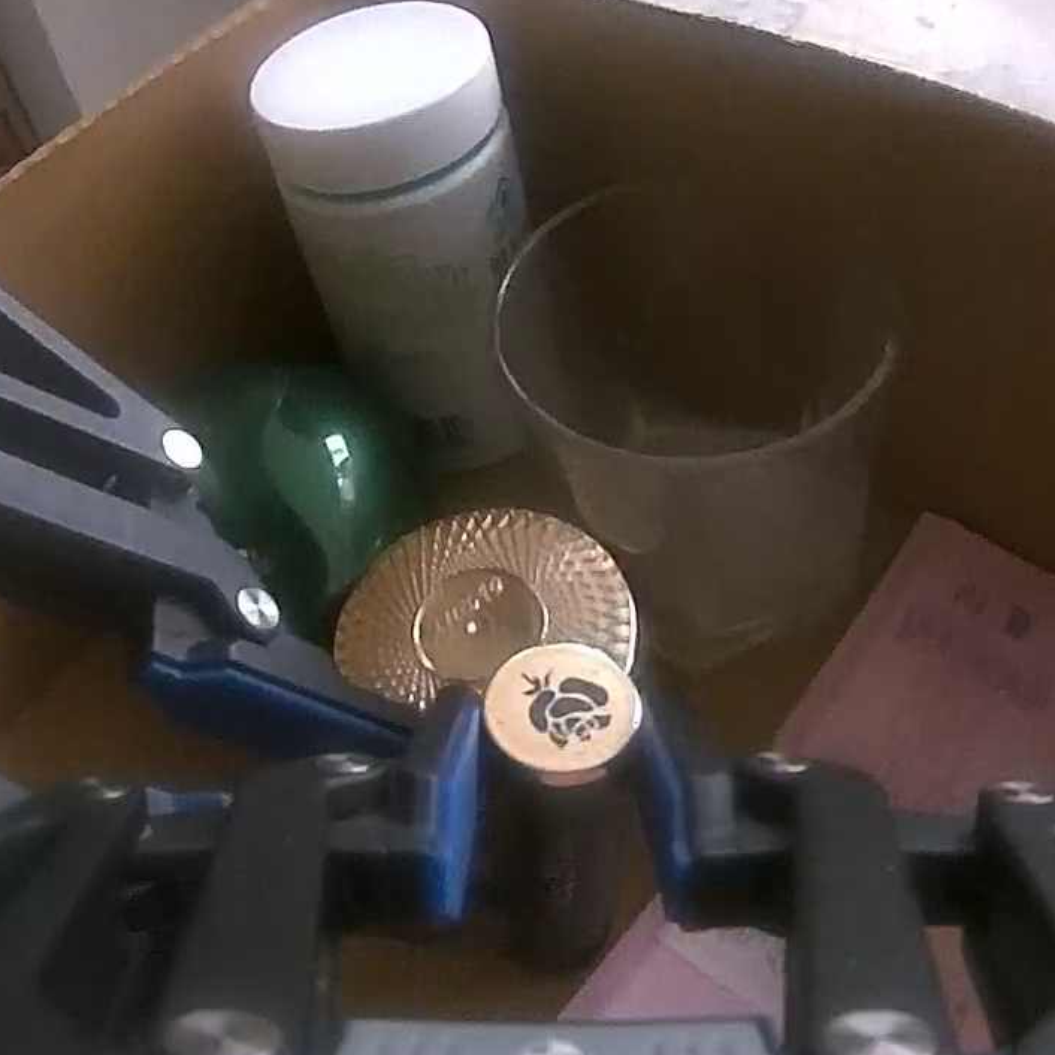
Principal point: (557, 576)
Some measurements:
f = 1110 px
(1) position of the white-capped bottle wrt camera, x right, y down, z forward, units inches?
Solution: [-1.4, -2.1, 9.1]
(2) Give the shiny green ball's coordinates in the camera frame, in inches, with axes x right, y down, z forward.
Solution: [-2.3, 0.0, 9.6]
